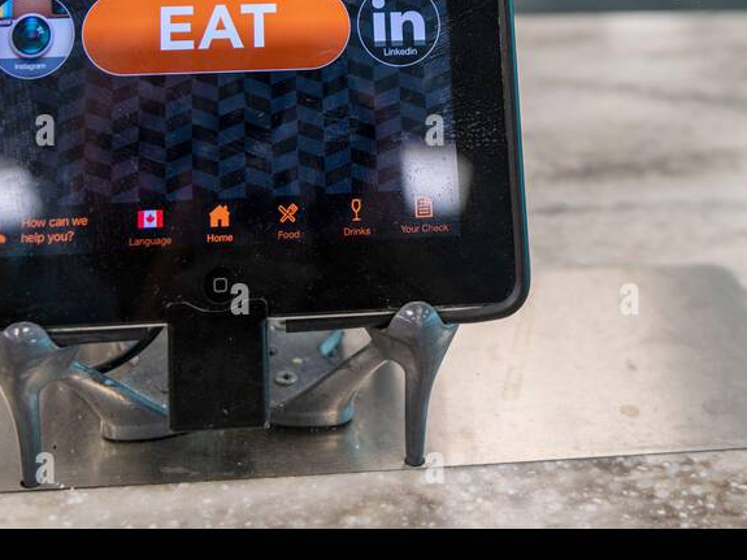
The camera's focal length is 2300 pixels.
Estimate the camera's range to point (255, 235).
72.0 cm

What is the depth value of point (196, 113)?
72.6 cm

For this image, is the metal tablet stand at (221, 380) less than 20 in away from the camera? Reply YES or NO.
NO

